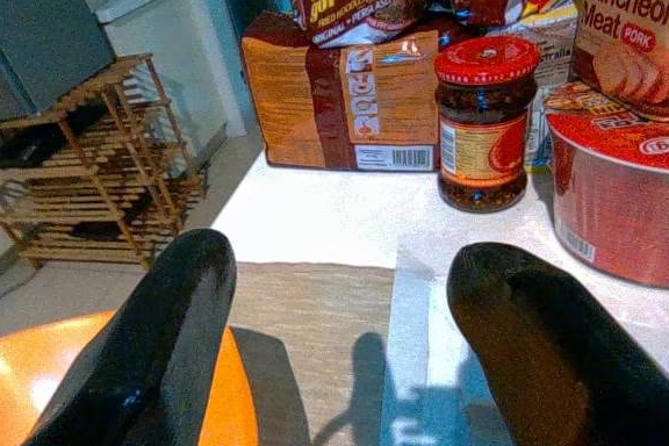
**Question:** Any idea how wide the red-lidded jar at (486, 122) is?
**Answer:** Side to side, the width of the red-lidded jar at (486, 122) is about 2.0 inches.

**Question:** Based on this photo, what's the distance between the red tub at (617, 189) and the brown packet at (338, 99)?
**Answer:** The actual distance between the red tub at (617, 189) and the brown packet at (338, 99) is close to 7.8 inches.

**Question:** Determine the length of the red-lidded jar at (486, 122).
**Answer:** The maximum extent of the red-lidded jar at (486, 122) is roughly 4.4 inches.

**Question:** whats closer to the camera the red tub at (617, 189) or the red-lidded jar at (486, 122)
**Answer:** Of the red tub at (617, 189) and the red-lidded jar at (486, 122), the lower depth value goes to the red tub.

